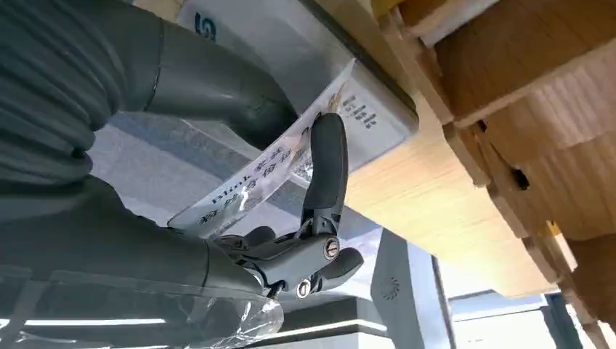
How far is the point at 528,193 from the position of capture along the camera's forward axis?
14.5 centimetres

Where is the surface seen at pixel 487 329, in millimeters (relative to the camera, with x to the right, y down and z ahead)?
(1748, 1493, 3051)

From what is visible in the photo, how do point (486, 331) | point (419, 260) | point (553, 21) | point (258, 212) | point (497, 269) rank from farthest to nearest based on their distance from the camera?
point (486, 331) > point (258, 212) > point (419, 260) > point (497, 269) > point (553, 21)

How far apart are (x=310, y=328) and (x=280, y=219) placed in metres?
2.023

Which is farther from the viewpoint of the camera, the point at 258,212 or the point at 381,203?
the point at 258,212

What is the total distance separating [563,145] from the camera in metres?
0.123

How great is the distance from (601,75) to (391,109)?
2.97 inches

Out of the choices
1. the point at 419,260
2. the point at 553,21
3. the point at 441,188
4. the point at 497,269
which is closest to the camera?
the point at 553,21

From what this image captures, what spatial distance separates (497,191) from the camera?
100mm

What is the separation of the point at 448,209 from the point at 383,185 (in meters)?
0.074

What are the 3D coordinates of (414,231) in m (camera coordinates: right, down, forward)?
(0.106, 0.055, 0.315)

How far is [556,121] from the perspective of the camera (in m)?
0.118

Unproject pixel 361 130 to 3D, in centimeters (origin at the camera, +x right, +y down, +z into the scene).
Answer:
(2.7, -2.4, 16.3)

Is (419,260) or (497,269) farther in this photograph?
(419,260)

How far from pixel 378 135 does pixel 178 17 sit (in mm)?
106

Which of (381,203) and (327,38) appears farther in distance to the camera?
(381,203)

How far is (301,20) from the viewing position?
4.85 inches

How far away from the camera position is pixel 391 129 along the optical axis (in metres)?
0.161

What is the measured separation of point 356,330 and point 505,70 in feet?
10.763

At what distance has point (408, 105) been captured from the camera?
16.2cm

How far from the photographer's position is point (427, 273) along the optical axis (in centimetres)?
133.0

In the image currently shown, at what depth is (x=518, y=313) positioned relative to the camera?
9.469 ft

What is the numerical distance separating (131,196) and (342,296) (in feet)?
7.112
